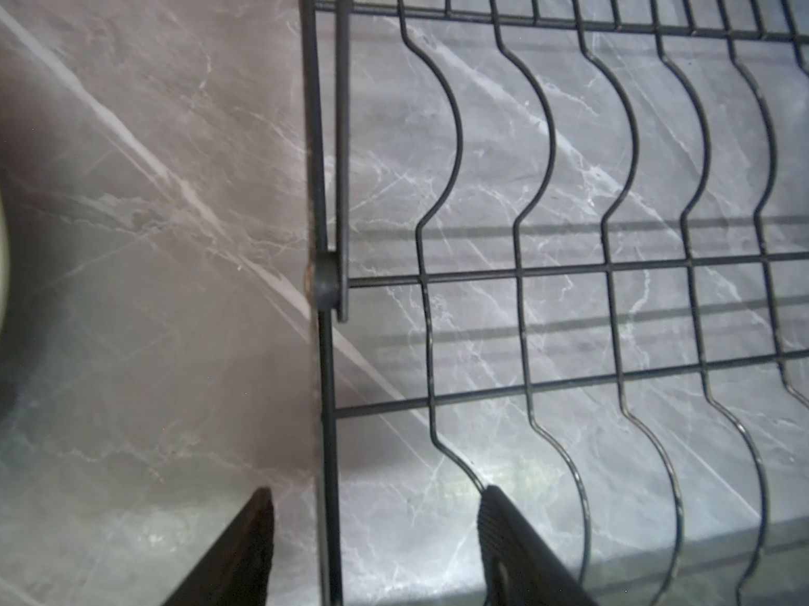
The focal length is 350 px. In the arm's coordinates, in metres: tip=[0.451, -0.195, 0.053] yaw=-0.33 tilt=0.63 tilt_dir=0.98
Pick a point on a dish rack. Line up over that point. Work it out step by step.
Dish rack: at (689, 262)
Going straight down, the gripper lands at: (363, 467)
Offset right in the image ≈ 0.151 m
Offset up in the image ≈ 0.078 m
Image right, in the arm's axes = (cos(yaw), sin(yaw)) = (cos(-0.33), sin(-0.33)) = (0.946, -0.324)
Image up, in the arm's axes = (-sin(yaw), cos(yaw)) = (0.324, 0.946)
Move = offset right × image right + offset up × image up = 0.151 × (0.946, -0.324) + 0.078 × (0.324, 0.946) = (0.168, 0.025) m
Target = tip + move = (0.451, -0.195) + (0.168, 0.025) = (0.619, -0.170) m
Length of the move = √(0.168² + 0.025²) = 0.170 m
Lined up before the move (within 0.02 m)? 0.170 ≥ 0.02, so no
